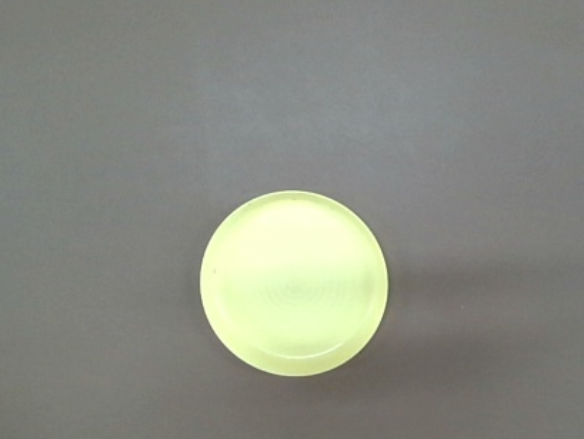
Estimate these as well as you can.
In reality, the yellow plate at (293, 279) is 7.4 in wide.
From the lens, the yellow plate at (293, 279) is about 22.0 in away.
